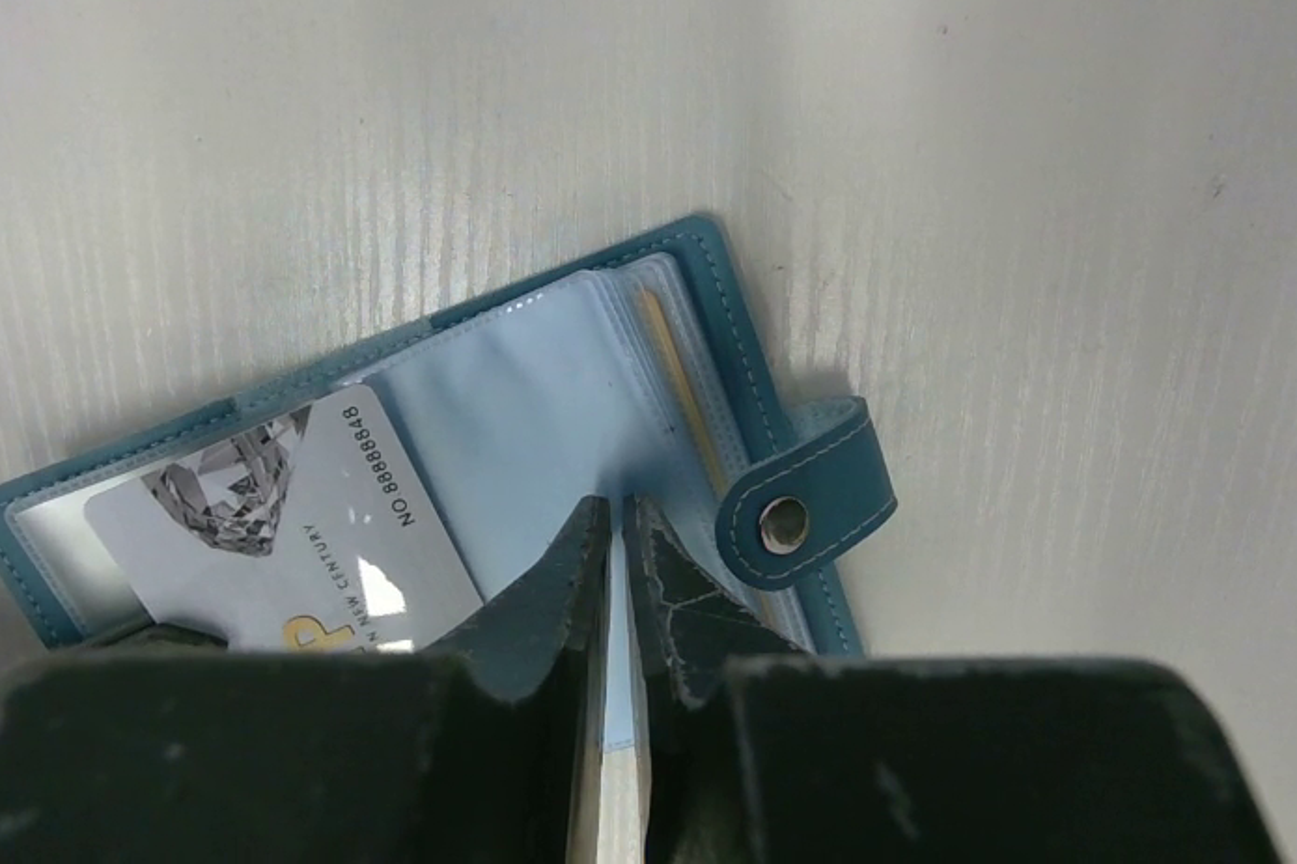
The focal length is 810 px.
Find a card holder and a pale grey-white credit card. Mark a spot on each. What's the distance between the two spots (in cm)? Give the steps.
Card holder: at (525, 377), depth ≈ 15.1 cm
Pale grey-white credit card: at (278, 542), depth ≈ 15.3 cm
Difference across the image ≈ 5.7 cm
Depth difference = 15.3 - 15.1 = 0.2 cm
Straight-line distance = √(difference across the image² + depth difference²) = √(5.7² + 0.2²) = 5.7 cm
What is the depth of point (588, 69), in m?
0.144
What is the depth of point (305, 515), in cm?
15.3
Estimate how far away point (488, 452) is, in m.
0.155
